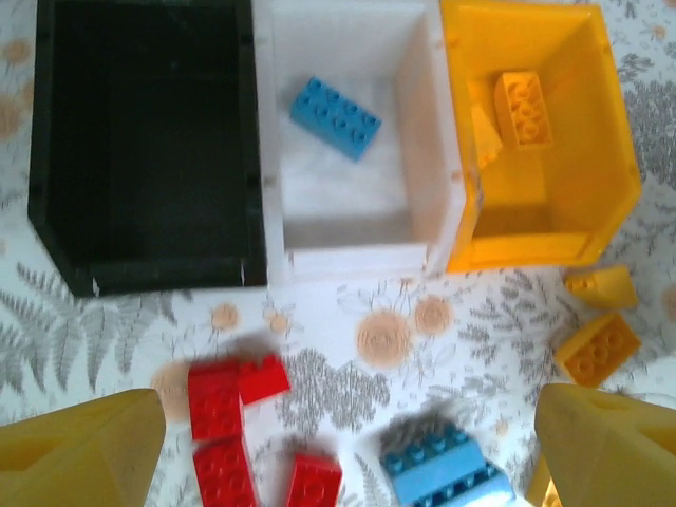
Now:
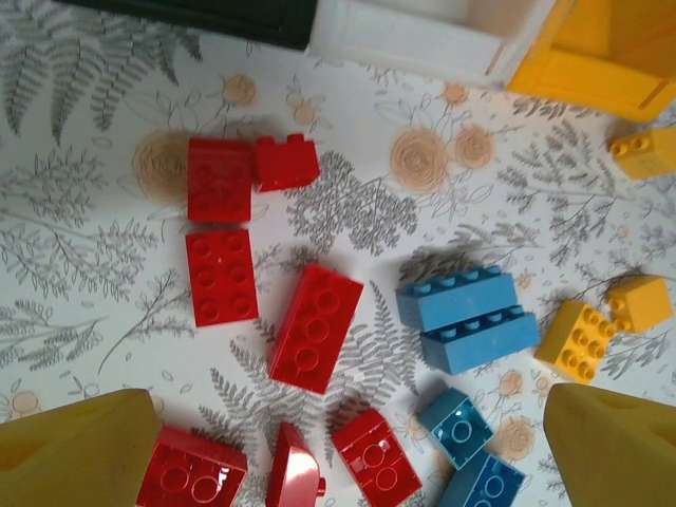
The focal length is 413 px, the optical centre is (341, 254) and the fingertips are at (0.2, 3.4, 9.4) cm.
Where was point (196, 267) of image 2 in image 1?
[203, 481]
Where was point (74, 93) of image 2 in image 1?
[102, 348]
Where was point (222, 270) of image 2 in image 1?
[223, 480]
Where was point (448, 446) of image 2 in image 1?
out of view
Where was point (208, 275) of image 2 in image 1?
[213, 486]
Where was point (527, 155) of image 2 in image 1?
[485, 309]
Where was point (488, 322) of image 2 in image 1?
[462, 487]
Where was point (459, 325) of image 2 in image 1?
[434, 494]
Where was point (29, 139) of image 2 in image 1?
[73, 392]
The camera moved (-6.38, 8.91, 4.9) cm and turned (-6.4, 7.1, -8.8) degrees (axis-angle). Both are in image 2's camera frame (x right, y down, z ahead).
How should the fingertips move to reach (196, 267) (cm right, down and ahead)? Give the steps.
Same point in image 1: (203, 481)
Lens distortion: small
With the camera's turn undone = (203, 481) rotated by (6.4, -7.1, 8.8) degrees = (122, 408)
Shift in y = 408 - 267 = 141 px
Pixels from centre = 408 - 254 = 154 px
Depth = (focal length * move down - pixels from centre * move ahead) / shift = (413 * 8.91 - 154 * 4.9) / 141 = (3679.83 - 754.6) / 141 = 2925.23 / 141 = 20.7 cm
Right of the camera = (x - centre x) * depth / focal length = (196 - 341) * 20.7 / 413 = -7.3 cm
Down from the camera = (y - centre y) * depth / focal length = (267 - 254) * 20.7 / 413 = 0.7 cm
From the fingertips = (right, down, depth) - fingertips = (-7.3, 0.7, 20.7) - (0.2, 3.4, 9.4) = (-7.5, -2.7, 11.3) cm
Is that point where the fingertips would close? no
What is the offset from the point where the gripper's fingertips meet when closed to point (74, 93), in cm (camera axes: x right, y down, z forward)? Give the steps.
Same point in image 1: (102, 348)
Lens distortion: small
With the camera's turn undone = (102, 348) rotated by (6.4, -7.1, 8.8) degrees = (23, 262)
Shift in y = 262 - 93 = 169 px
Pixels from centre = 262 - 254 = 8 px
Depth = (focal length * move down - pixels from centre * move ahead) / shift = (413 * 8.91 - 8 * 4.9) / 169 = (3679.83 - 39.2) / 169 = 3640.63 / 169 = 21.5 cm
Right of the camera ≈ -14.1 cm
Down from the camera ≈ -8.5 cm
From the fingertips = (right, down, depth) - fingertips = (-14.1, -8.5, 21.5) - (0.2, 3.4, 9.4) = (-14.3, -11.9, 12.1) cm
Is that point where the fingertips would close? no
